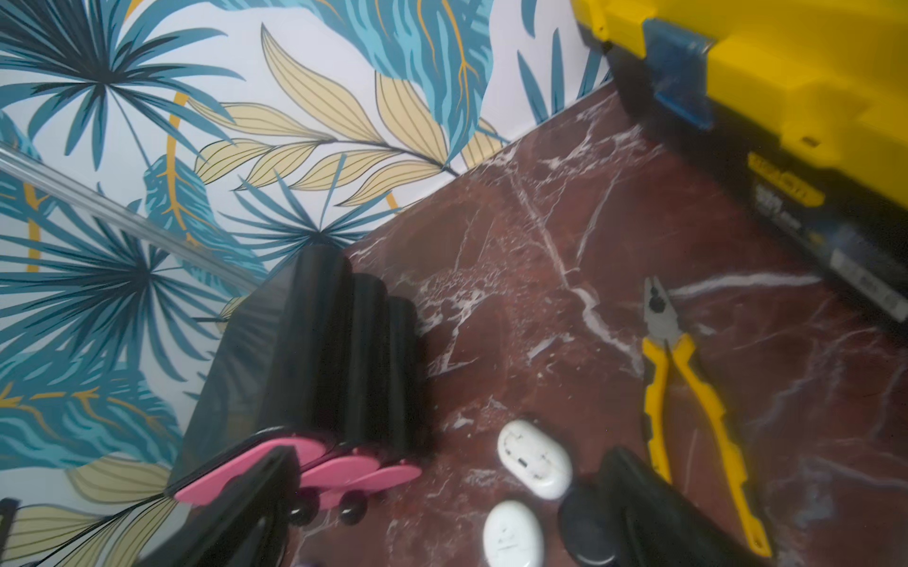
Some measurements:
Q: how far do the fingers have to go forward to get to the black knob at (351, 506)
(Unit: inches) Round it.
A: It's 5 inches.
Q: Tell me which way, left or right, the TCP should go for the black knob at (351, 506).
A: Left, that's it.
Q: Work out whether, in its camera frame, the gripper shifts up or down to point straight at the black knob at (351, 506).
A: Shift down.
